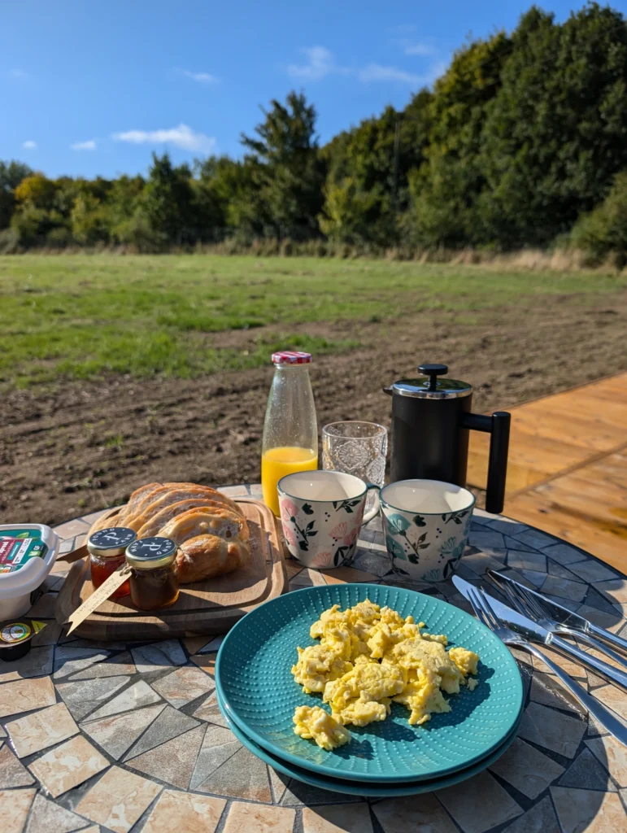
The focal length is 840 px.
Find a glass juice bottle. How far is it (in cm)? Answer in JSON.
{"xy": [288, 424], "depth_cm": 104.9}
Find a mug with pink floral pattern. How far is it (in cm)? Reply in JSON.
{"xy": [323, 516], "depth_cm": 87.1}
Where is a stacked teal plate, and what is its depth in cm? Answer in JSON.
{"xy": [373, 743], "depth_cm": 64.8}
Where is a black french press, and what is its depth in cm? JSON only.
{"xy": [443, 432], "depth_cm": 96.1}
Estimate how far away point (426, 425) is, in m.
0.96
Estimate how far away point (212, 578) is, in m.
0.84
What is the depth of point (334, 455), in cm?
103.0
